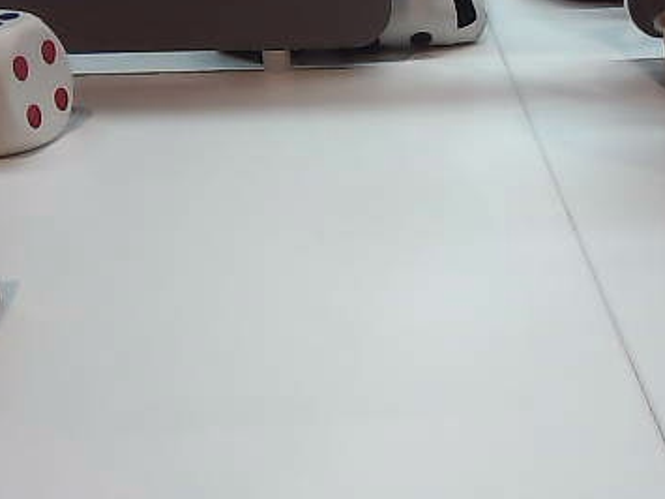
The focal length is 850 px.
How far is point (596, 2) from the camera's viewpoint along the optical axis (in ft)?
3.019

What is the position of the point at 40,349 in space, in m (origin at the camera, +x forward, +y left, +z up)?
(0.402, 0.131, -0.046)

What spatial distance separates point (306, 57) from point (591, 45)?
264mm

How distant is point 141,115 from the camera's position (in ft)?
2.221

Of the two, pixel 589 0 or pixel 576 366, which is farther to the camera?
pixel 589 0

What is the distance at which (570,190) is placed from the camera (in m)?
0.514

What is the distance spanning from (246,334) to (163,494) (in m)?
0.102

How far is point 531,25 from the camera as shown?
0.854 m

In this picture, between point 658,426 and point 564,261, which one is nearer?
point 658,426

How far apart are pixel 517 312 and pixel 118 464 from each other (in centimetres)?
19.0

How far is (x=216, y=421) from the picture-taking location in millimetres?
347

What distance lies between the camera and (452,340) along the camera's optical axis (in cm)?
38.4

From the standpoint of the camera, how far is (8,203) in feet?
1.791

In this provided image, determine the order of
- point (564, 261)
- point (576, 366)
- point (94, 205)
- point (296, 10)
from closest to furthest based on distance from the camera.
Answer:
point (576, 366) → point (564, 261) → point (94, 205) → point (296, 10)

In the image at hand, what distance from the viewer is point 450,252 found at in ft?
1.499

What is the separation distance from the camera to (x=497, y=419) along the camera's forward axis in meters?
0.334

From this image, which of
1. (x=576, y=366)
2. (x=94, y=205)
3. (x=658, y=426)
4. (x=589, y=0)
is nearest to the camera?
(x=658, y=426)

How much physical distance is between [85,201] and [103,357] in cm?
17.4

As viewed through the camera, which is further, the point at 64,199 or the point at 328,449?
the point at 64,199

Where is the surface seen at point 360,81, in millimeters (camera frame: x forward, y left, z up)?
(726, -24, 141)

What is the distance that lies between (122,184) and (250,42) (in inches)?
9.27

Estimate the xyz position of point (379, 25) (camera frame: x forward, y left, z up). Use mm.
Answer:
(730, -40, 189)

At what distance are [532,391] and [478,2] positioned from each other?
53.2 cm
